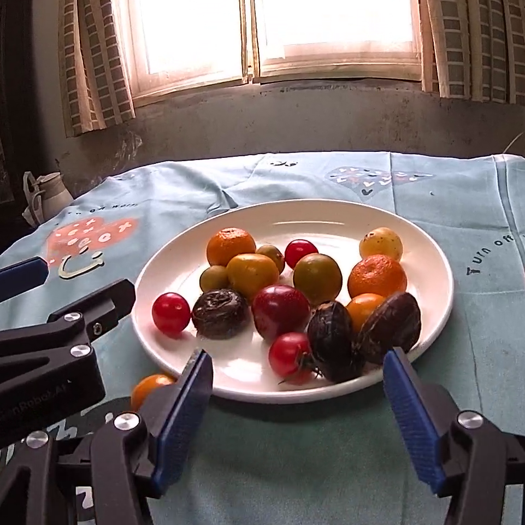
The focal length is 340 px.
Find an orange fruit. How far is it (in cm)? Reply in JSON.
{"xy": [375, 273], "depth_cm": 23.6}
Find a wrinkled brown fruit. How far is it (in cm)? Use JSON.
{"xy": [396, 323], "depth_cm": 16.1}
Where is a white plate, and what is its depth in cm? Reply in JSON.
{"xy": [336, 226], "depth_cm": 34.8}
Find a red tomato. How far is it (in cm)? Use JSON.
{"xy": [172, 313], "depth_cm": 22.7}
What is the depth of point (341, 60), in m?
0.90
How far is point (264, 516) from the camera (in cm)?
13.5
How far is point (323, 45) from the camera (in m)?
0.88
